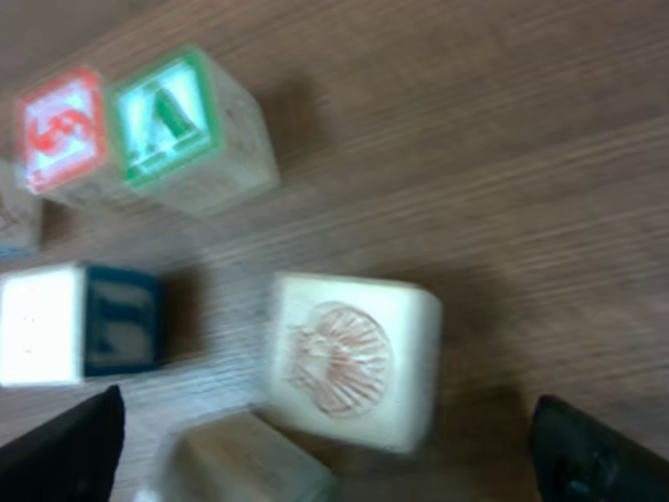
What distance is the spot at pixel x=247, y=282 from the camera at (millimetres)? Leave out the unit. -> 135
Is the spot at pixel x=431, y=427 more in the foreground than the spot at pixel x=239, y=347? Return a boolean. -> True
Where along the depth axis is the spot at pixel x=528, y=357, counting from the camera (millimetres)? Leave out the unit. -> 106
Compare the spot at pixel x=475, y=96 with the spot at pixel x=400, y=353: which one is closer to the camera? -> spot at pixel x=400, y=353
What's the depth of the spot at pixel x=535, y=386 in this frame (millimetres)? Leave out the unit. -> 105
